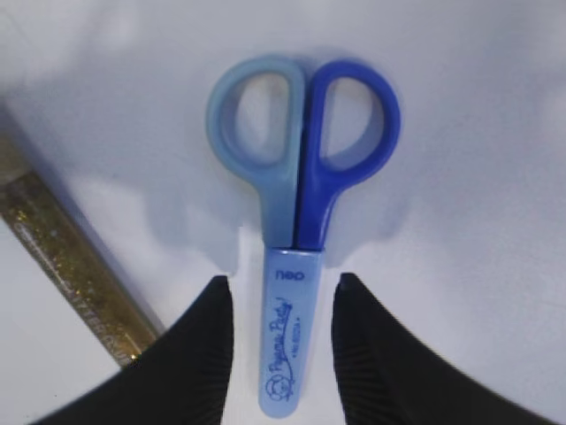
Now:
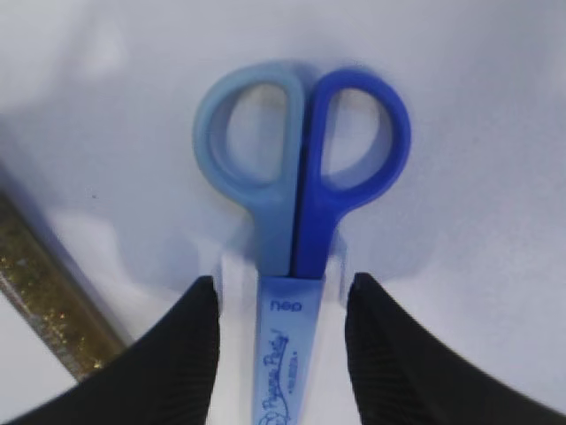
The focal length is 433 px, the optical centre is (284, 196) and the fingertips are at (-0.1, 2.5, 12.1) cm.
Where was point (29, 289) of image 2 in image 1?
[60, 258]
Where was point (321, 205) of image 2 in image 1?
[320, 184]
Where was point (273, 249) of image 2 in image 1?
[278, 223]
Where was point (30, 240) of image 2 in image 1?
[61, 214]
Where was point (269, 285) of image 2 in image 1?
[274, 257]
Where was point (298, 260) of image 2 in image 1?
[300, 234]
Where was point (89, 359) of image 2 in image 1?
[113, 323]
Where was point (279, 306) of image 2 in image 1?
[283, 276]
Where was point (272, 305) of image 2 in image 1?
[277, 274]
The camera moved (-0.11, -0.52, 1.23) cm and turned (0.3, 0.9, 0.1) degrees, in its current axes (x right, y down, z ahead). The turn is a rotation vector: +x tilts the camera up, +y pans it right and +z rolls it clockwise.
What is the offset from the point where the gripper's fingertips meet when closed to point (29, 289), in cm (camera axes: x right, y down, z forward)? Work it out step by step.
In image 1: (60, 258)
Lens distortion: small
With the camera's turn undone = (60, 258) rotated by (-0.3, -0.9, -0.1) degrees = (51, 261)
Parallax in y = 261 − 289 = -28 px
Pixels from centre = 261 − 196 = 65 px
Depth = (focal length × move down − pixels from centre × move ahead) / parallax = (433 × (-0.52) − 65 × 1.23) / (-28) = (-225.16 − 79.95) / (-28) = -305.11 / (-28) = 10.9 cm
Right of the camera = (x − centre x) × depth / focal length = (29 − 284) × 10.9 / 433 = -6.4 cm
Down from the camera = (y − centre y) × depth / focal length = (289 − 196) × 10.9 / 433 = 2.3 cm
From the fingertips = (right, down, depth) − fingertips = (-6.4, 2.3, 10.9) − (-0.1, 2.5, 12.1) = (-6.3, -0.2, -1.2) cm
Is that point where the fingertips would close? no
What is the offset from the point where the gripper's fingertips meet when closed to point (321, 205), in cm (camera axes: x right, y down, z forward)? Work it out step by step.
In image 1: (320, 184)
Lens distortion: small
With the camera's turn undone = (320, 184) rotated by (-0.3, -0.9, -0.1) degrees = (313, 186)
Parallax in y = 186 − 205 = -19 px
Pixels from centre = 186 − 196 = -10 px
Depth = (focal length × move down − pixels from centre × move ahead) / parallax = (433 × (-0.52) − (-10) × 1.23) / (-19) = (-225.16 − (-12.3)) / (-19) = -212.86 / (-19) = 11.2 cm
Right of the camera = (x − centre x) × depth / focal length = (321 − 284) × 11.2 / 433 = 1.0 cm
Down from the camera = (y − centre y) × depth / focal length = (205 − 196) × 11.2 / 433 = 0.2 cm
From the fingertips = (right, down, depth) − fingertips = (1.0, 0.2, 11.2) − (-0.1, 2.5, 12.1) = (1.1, -2.3, -0.9) cm
Is that point where the fingertips would close? no
